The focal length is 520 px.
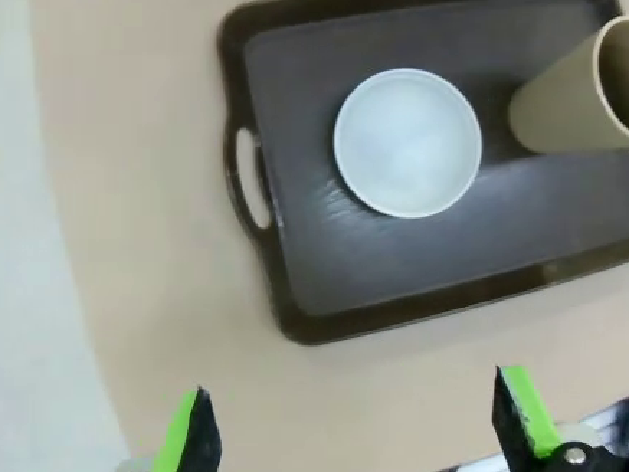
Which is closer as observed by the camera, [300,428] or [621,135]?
[621,135]

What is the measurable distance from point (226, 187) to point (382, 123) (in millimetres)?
139

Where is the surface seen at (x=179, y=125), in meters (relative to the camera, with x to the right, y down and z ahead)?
(-0.112, -0.090, 0.414)

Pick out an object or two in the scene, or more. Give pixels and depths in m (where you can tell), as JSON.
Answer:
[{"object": "brown cup", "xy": [600, 92]}, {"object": "white bowl", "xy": [409, 143], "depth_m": 0.425}]

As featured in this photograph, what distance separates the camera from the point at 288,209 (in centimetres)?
42.9

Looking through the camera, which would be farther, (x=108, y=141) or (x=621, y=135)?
(x=108, y=141)

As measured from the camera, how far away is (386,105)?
16.62 inches

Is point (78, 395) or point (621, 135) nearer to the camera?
point (621, 135)

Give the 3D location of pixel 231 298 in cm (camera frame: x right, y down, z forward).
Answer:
(-7.0, 5.3, 43.2)

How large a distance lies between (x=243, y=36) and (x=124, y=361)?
29.6 centimetres

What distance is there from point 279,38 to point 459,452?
43.1 cm

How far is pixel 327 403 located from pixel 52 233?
0.940 feet

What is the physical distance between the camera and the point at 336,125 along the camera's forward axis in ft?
1.411

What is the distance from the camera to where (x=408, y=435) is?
47.6 cm

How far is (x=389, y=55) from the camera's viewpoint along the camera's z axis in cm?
43.7

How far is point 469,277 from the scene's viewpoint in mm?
458

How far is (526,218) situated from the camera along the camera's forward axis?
47.1 centimetres

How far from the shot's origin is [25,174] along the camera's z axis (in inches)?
15.93
